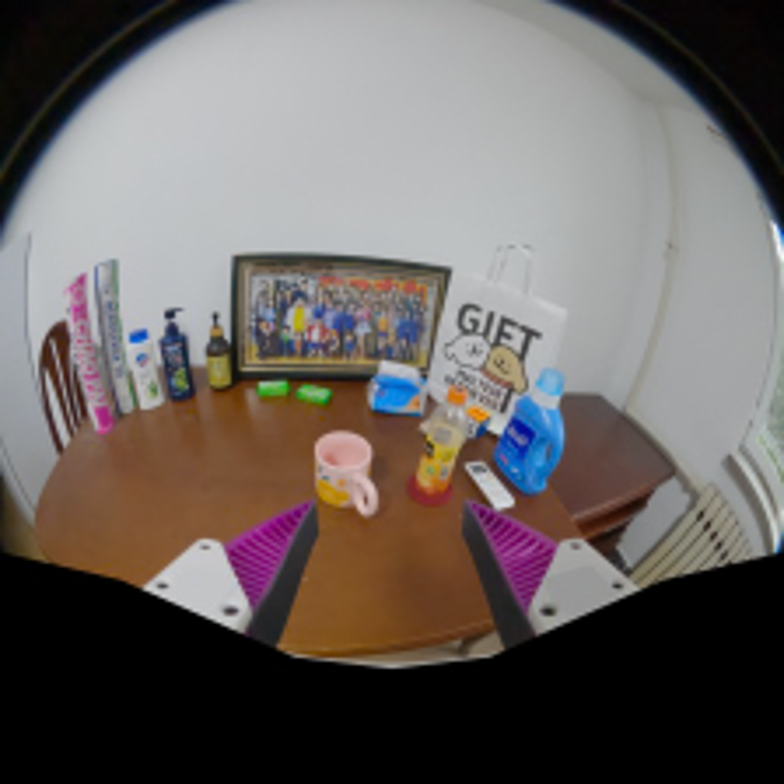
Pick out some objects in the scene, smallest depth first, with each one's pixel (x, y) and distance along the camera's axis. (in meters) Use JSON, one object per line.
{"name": "bottle with orange cap", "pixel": [446, 432], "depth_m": 0.474}
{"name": "white bottle", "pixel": [138, 355], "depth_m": 0.539}
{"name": "pink mug", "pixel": [341, 460], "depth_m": 0.556}
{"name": "blue detergent bottle", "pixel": [530, 446], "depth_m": 0.558}
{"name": "dark blue pump bottle", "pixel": [173, 344], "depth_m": 0.597}
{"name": "white remote control", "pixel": [481, 474], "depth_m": 0.598}
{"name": "white gift bag", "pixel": [495, 341], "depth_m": 0.692}
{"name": "brown pump bottle", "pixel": [218, 351], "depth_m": 0.693}
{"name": "green small box", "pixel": [316, 393], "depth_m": 0.768}
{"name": "blue tissue pack", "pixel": [390, 393], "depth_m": 0.774}
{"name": "framed group photo", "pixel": [292, 316], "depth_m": 0.798}

